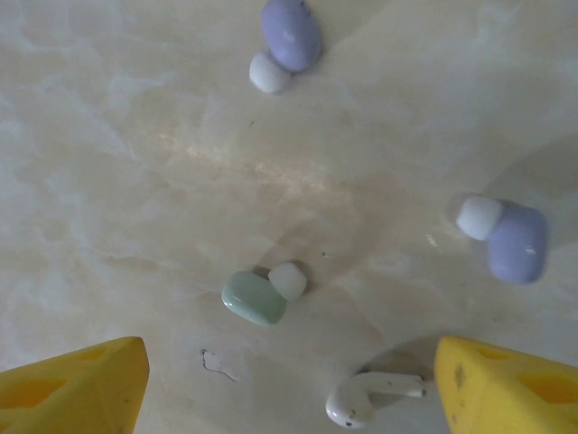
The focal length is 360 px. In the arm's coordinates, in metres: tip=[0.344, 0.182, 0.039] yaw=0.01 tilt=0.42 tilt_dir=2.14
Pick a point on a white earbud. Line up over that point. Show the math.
White earbud: pixel (361, 402)
Going straight down, the gripper lands at: (310, 316)
Error right in the image ~ 0.018 m
Error up in the image ~ -0.027 m
Image right, in the arm's axes = (cos(yaw), sin(yaw)) = (cos(0.01), sin(0.01)) = (1.000, 0.010)
Image up, in the arm's axes = (-sin(yaw), cos(yaw)) = (-0.010, 1.000)
Move = error right * image right + error up * image up = 0.018 * (1.000, 0.010) + (-0.027) * (-0.010, 1.000) = (0.018, -0.027) m
Target = tip + move = (0.344, 0.182) + (0.018, -0.027) = (0.362, 0.155) m
Distance to move = sqrt(0.018**2 + (-0.027)**2) = 0.032 m
Lined up before moving (within 0.02 m)? 0.032 >= 0.02, so no
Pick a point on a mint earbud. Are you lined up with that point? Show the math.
Mint earbud: pixel (256, 298)
Going straight down, the gripper lands at: (310, 316)
Error right in the image ~ -0.015 m
Error up in the image ~ 0.009 m
Image right, in the arm's axes = (cos(yaw), sin(yaw)) = (cos(0.01), sin(0.01)) = (1.000, 0.010)
Image up, in the arm's axes = (-sin(yaw), cos(yaw)) = (-0.010, 1.000)
Move = error right * image right + error up * image up = -0.015 * (1.000, 0.010) + 0.009 * (-0.010, 1.000) = (-0.015, 0.009) m
Target = tip + move = (0.344, 0.182) + (-0.015, 0.009) = (0.329, 0.191) m
Distance to move = sqrt((-0.015)**2 + 0.009**2) = 0.017 m
Lined up (within 0.02 m)? 0.017 < 0.02, so yes
